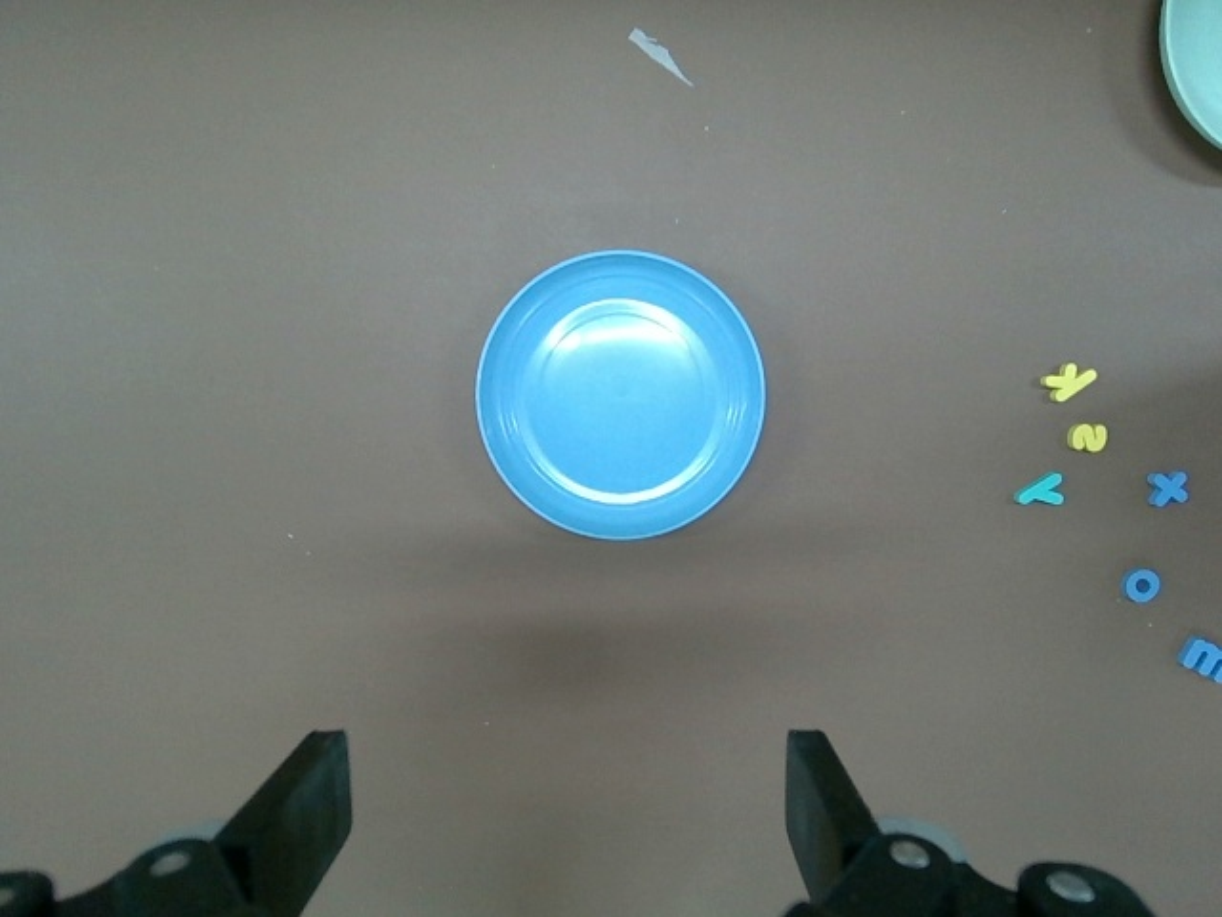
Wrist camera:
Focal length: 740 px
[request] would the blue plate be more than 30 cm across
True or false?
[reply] False.
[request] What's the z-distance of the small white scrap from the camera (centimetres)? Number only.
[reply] 50.2
